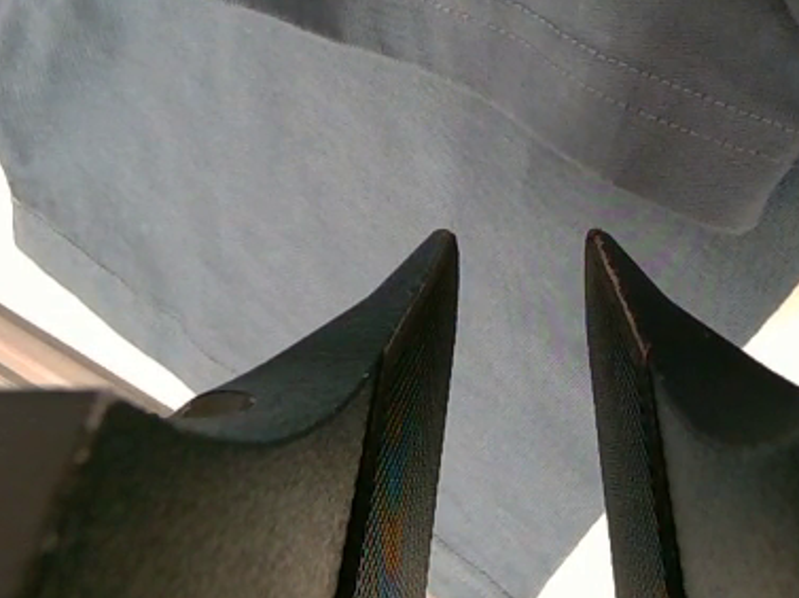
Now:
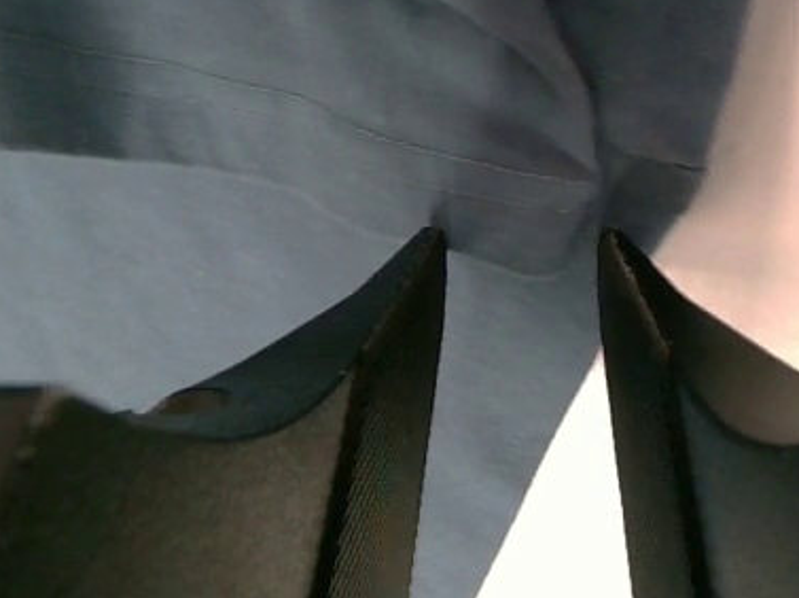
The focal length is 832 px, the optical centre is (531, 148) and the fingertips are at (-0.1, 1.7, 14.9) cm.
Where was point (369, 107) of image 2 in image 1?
[595, 24]
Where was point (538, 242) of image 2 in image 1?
[739, 189]
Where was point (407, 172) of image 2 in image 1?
[620, 96]
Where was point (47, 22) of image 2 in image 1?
out of view
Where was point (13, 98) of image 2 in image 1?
out of view
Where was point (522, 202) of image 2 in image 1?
[733, 144]
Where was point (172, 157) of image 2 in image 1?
[383, 48]
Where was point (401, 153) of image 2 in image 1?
[619, 75]
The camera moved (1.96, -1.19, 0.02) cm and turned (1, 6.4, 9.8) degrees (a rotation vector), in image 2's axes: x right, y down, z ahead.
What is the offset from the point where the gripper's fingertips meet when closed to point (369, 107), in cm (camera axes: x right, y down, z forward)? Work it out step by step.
Same point in image 1: (595, 24)
Lens distortion: small
Without the rotation = (595, 24) rotated by (-1, -6.4, -9.8) degrees = (482, 38)
Shift in x = 482 - 369 = 113 px
Pixels from centre = 482 - 531 = -49 px
Depth = (focal length * move right - pixels from centre * move ahead) / shift = (832 * 1.96 - (-49) * 0.02) / 113 = (1630.72 - (-0.98)) / 113 = 1631.7 / 113 = 14.4 cm
Right of the camera = (x - centre x) * depth / focal length = (369 - 531) * 14.4 / 832 = -2.8 cm
Down from the camera = (y - centre y) * depth / focal length = (107 - 148) * 14.4 / 832 = -0.7 cm
From the fingertips = (right, down, depth) - fingertips = (-2.8, -0.7, 14.4) - (-0.1, 1.7, 14.9) = (-2.7, -2.4, -0.5) cm
If I closed now, would that point be between the fingertips? no
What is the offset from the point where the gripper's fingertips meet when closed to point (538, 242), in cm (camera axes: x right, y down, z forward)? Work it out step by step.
Same point in image 1: (739, 189)
Lens distortion: small
Without the rotation = (739, 189) rotated by (-1, -6.4, -9.8) degrees = (648, 175)
Shift in x = 648 - 538 = 110 px
Pixels from centre = 648 - 531 = 117 px
Depth = (focal length * move right - pixels from centre * move ahead) / shift = (832 * 1.96 - 117 * 0.02) / 110 = (1630.72 - 2.34) / 110 = 1628.38 / 110 = 14.8 cm
Right of the camera = (x - centre x) * depth / focal length = (538 - 531) * 14.8 / 832 = 0.1 cm
Down from the camera = (y - centre y) * depth / focal length = (242 - 148) * 14.8 / 832 = 1.7 cm
From the fingertips = (right, down, depth) - fingertips = (0.1, 1.7, 14.8) - (-0.1, 1.7, 14.9) = (0.2, 0.0, -0.1) cm
If I closed now, would that point be between the fingertips? yes
